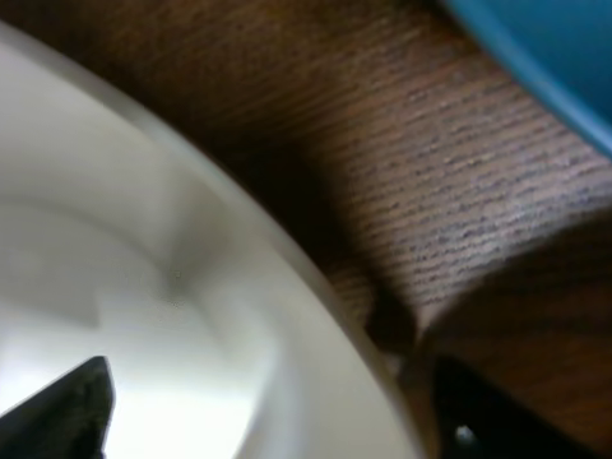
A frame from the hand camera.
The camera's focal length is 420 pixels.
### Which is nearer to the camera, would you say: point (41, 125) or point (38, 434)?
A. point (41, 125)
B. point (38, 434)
B

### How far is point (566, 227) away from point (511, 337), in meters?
0.029 metres

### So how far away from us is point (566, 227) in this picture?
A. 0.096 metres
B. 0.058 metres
A

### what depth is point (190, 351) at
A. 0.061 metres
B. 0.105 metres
B

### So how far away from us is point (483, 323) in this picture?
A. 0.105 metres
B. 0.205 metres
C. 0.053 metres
A

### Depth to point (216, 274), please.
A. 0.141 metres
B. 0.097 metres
B

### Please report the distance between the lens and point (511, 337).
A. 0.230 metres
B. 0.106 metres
B

